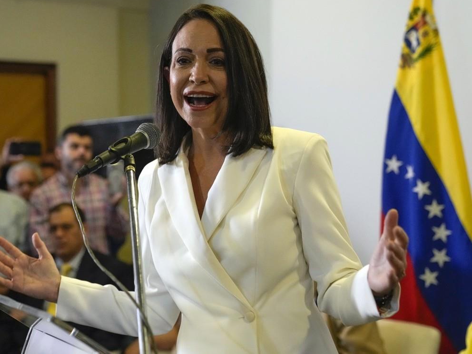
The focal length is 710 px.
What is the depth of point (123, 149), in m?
1.402
